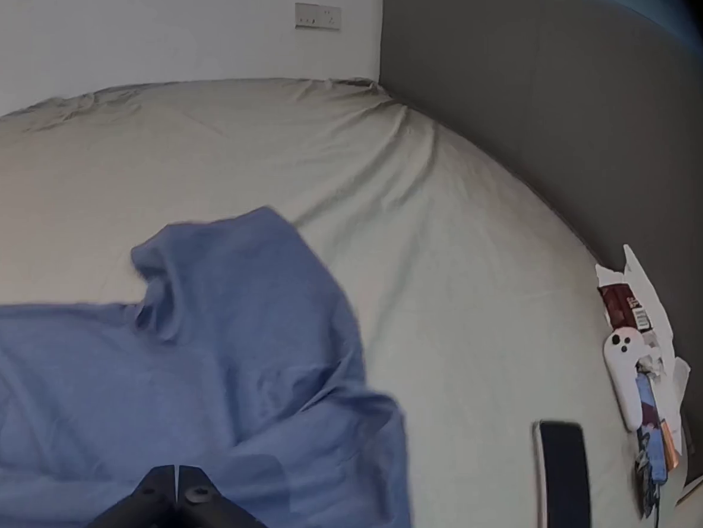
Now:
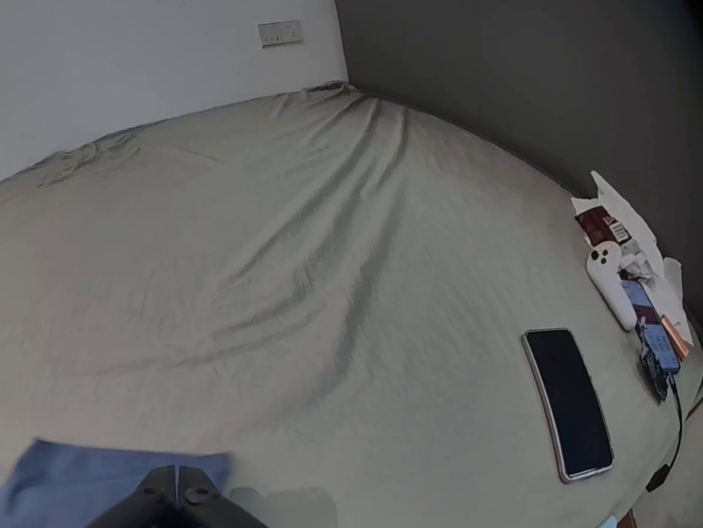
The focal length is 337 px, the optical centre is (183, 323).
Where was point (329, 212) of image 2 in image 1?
[344, 220]
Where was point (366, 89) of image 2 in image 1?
[396, 94]
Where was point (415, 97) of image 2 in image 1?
[448, 115]
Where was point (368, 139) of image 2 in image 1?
[394, 146]
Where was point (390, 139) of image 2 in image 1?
[418, 152]
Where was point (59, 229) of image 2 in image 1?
[32, 183]
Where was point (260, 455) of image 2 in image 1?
hidden
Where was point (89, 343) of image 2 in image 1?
[31, 332]
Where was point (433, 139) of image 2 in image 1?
[463, 163]
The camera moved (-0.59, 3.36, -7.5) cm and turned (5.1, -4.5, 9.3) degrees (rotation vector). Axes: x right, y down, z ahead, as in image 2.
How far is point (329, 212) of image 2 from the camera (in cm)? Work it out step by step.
In image 1: (344, 220)
Lens distortion: too large to triangulate
Depth ≈ 43.6 cm
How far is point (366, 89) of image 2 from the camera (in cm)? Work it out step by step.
In image 1: (396, 94)
Lens distortion: too large to triangulate
Depth ≈ 93.1 cm
